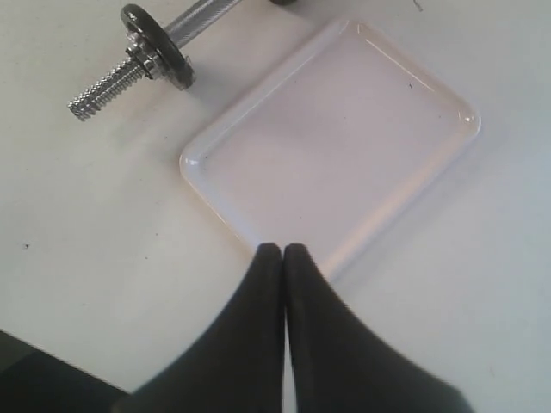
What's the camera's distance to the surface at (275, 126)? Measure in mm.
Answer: ~470 mm
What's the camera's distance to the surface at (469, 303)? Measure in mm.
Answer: ~394 mm
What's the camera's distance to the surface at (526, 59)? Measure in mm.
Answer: ~491 mm
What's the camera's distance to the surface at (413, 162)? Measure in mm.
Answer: ~448 mm
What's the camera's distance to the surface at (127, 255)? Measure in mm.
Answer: ~426 mm
